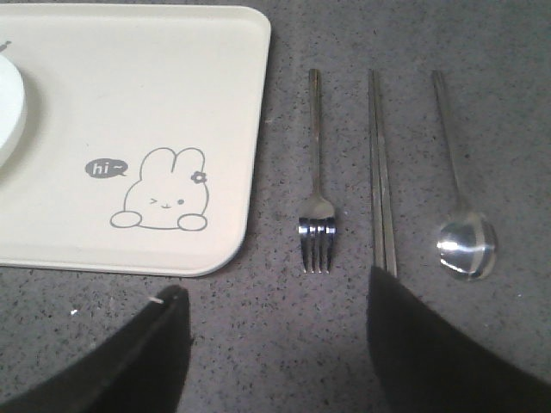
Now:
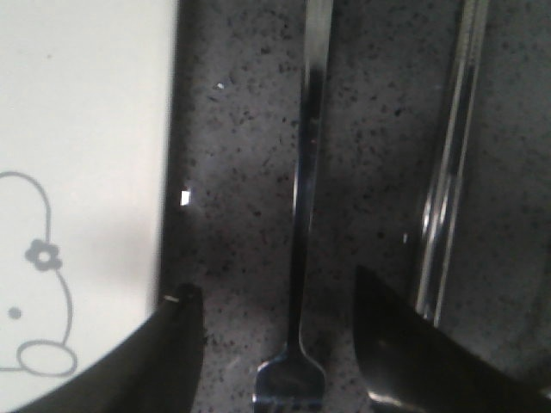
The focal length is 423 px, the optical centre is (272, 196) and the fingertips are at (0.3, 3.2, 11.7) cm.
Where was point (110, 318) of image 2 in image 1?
[226, 201]
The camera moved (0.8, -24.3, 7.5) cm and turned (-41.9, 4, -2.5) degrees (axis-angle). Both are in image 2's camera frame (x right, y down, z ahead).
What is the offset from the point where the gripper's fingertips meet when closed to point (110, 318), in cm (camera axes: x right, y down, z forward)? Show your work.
In image 1: (226, 201)
Lens distortion: small
Without the rotation = (226, 201) rotated by (41.9, -4, 2.5) degrees = (182, -181)
Parallax in y = -181 - 318 = -499 px
Pixels from centre = -181 - 196 = -377 px
Depth = (focal length · move down - pixels from centre · move ahead) / parallax = (423 · (-24.3) - (-377) · 7.5) / (-499) = (-10278.9 - (-2827.5)) / (-499) = -7451.4 / (-499) = 14.9 cm
Right of the camera = (x - centre x) · depth / focal length = (110 - 272) · 14.9 / 423 = -5.7 cm
Down from the camera = (y - centre y) · depth / focal length = (318 - 196) · 14.9 / 423 = 4.3 cm
Offset = (right, down, depth) - fingertips = (-5.7, 4.3, 14.9) - (0.3, 3.2, 11.7) = (-6.0, 1.1, 3.2) cm
Between the fingers? no
